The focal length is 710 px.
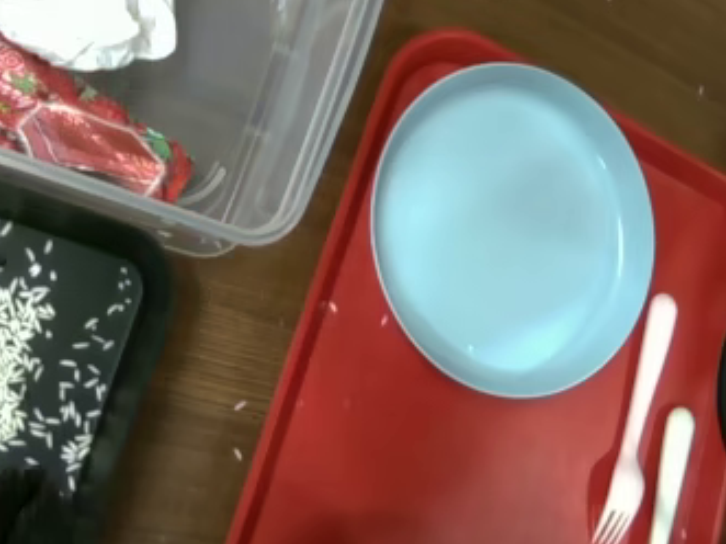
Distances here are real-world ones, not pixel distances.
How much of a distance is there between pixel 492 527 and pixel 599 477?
0.077 metres

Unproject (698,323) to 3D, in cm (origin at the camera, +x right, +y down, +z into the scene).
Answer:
(21.9, 3.4, 45.0)

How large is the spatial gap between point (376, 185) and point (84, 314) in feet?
0.491

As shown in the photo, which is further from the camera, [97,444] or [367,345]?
[367,345]

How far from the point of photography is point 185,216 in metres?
0.274

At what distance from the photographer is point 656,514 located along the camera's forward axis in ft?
1.383

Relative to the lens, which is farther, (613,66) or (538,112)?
(613,66)

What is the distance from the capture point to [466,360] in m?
0.384

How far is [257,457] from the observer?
34.9 cm

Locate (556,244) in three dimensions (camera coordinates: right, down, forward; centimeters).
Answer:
(11.4, -1.6, 41.3)

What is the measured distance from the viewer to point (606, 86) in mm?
440

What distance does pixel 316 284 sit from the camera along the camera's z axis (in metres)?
0.363

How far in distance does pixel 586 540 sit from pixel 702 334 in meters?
0.153

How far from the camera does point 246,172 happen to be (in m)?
0.352

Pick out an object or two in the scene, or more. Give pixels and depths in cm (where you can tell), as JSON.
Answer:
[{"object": "clear tub", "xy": [334, 53]}, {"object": "wrapper", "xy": [16, 86], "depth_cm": 31.1}]

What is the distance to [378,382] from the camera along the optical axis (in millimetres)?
372

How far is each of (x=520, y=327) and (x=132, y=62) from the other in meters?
0.244

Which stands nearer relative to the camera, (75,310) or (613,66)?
(75,310)
